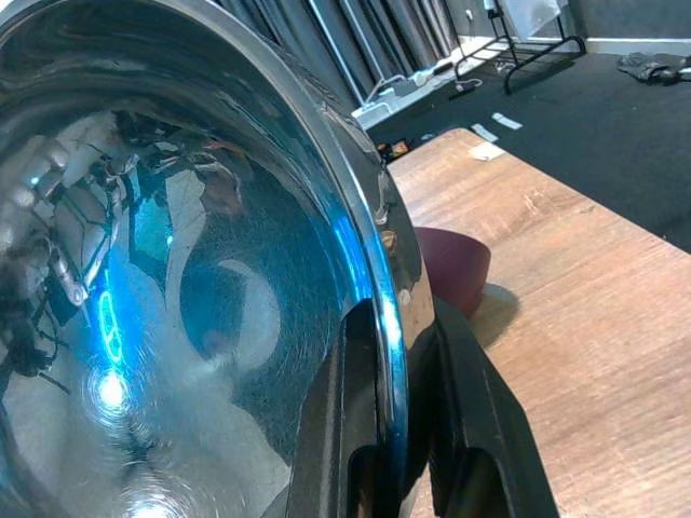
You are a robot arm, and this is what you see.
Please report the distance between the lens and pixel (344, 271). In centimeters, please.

10.1 centimeters

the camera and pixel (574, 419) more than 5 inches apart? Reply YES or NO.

YES

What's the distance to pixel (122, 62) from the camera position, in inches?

4.5 inches

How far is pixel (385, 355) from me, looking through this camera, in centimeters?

7.1 centimeters

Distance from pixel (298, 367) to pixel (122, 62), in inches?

3.7 inches

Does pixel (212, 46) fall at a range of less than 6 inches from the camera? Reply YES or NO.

YES

